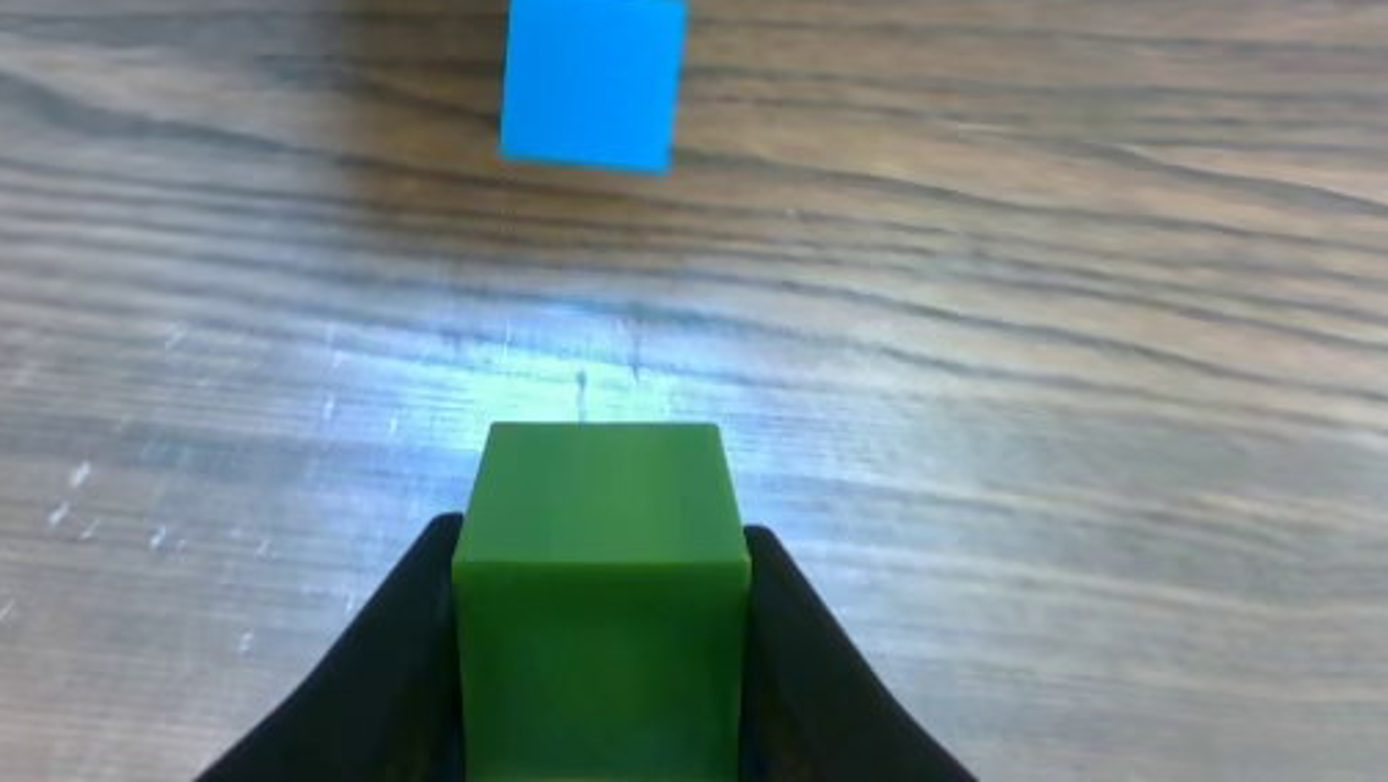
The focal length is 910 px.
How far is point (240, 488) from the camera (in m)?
0.18
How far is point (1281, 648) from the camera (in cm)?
19.6
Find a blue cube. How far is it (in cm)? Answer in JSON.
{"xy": [593, 72], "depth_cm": 13.9}
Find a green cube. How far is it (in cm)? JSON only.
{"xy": [604, 576], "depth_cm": 7.8}
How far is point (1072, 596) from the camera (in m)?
0.19
